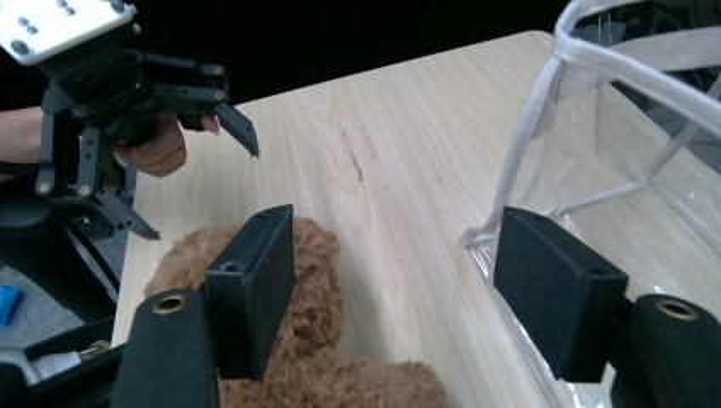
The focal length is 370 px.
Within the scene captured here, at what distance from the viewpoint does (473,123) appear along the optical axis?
447 millimetres

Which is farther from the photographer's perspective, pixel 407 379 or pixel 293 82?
pixel 293 82

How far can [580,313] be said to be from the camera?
0.069 metres

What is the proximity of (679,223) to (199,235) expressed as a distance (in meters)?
0.408

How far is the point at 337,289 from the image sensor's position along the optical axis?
0.825ft

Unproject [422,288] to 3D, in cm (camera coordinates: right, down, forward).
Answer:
(5.5, 7.5, 32.8)

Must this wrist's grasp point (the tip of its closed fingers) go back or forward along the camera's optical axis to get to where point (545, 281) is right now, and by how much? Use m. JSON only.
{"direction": "back", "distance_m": 0.032}

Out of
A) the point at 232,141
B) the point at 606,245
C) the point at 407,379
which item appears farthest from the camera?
the point at 232,141

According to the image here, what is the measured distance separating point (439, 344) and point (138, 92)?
0.956 feet

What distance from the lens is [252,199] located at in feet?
1.358

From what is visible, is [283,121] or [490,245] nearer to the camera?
[490,245]

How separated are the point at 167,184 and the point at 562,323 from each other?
18.20 inches

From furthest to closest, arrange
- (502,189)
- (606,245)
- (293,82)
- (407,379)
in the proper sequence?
(293,82)
(606,245)
(502,189)
(407,379)

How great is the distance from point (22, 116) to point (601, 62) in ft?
1.467

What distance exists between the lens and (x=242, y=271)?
0.223 feet

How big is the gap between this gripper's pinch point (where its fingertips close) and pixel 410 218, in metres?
0.265

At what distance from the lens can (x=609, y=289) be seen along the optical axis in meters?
0.067

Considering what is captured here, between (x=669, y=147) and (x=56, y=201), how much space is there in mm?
541

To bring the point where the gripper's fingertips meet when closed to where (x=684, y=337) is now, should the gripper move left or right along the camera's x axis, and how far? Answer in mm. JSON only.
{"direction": "right", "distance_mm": 41}

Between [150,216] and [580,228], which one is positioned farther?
[150,216]

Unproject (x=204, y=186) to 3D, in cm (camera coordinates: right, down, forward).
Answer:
(-18.3, -2.1, 43.5)

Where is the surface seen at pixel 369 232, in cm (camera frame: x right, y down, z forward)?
(1.0, 2.8, 37.0)

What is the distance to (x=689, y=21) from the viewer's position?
24.3cm

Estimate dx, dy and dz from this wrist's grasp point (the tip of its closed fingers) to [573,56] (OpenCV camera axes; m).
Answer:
(0.097, -0.079, 0.069)

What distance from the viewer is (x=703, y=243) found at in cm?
32.1

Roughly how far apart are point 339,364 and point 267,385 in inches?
1.59

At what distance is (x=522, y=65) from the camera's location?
1.658 feet
